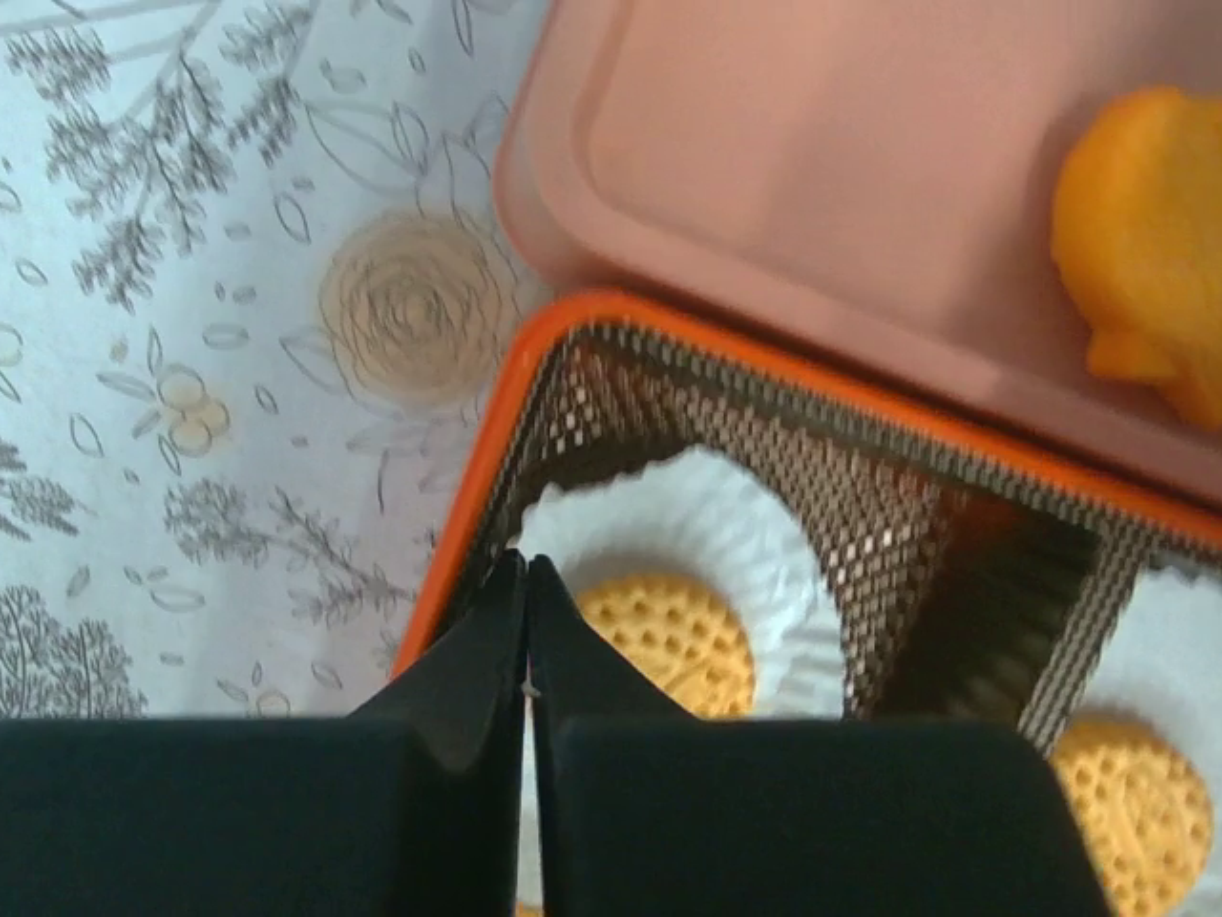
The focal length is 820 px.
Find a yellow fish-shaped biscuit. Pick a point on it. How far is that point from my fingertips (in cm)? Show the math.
Where the fingertips would meet: at (530, 571), depth ≈ 14.9 cm
Yellow fish-shaped biscuit: at (1154, 230), depth ≈ 13.7 cm
Ahead = object depth - fingertip depth = 13.7 - 14.9 = -1.2 cm
Right of the fingertips ≈ 10.6 cm
Down from the fingertips ≈ -5.9 cm
Distance = sqrt(ahead^2 + right^2 + down^2) = sqrt((-1.2)^2 + 10.6^2 + (-5.9)^2) = 12.2 cm
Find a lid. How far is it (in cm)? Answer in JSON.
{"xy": [783, 157], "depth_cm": 15.1}
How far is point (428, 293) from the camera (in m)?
0.167
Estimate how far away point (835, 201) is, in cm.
15.3
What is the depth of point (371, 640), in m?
0.180
